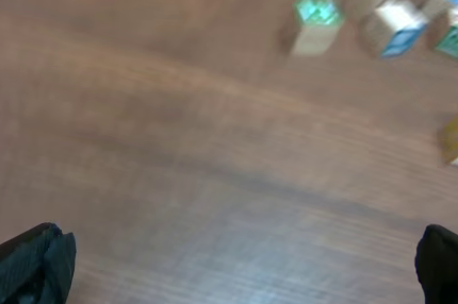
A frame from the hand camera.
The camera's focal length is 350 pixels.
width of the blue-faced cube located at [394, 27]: 4.6cm
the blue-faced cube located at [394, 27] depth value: 27.0cm
